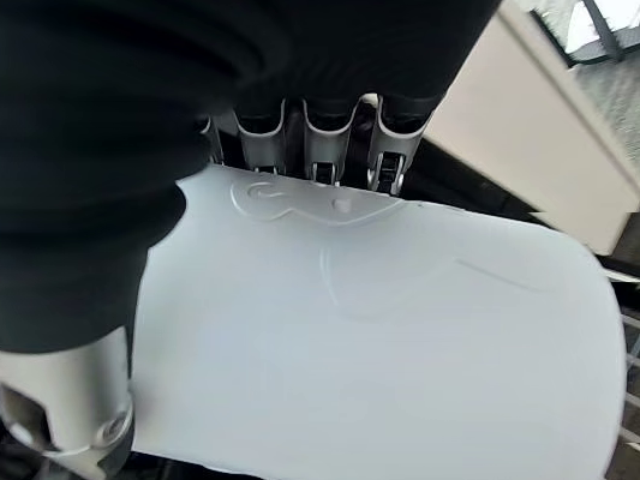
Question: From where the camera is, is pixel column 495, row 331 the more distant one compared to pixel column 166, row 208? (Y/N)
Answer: Y

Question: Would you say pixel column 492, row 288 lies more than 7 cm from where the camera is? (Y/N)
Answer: Y

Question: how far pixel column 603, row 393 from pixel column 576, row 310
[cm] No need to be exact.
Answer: 2 cm or so.

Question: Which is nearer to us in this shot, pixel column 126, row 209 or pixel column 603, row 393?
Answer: Pixel column 126, row 209, it seems.

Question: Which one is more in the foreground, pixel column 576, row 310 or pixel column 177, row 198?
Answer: Closer: pixel column 177, row 198

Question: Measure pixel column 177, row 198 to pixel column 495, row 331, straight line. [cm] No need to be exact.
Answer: Straight line: 10 cm.

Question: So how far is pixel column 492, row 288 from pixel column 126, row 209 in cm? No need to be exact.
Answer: About 10 cm apart.

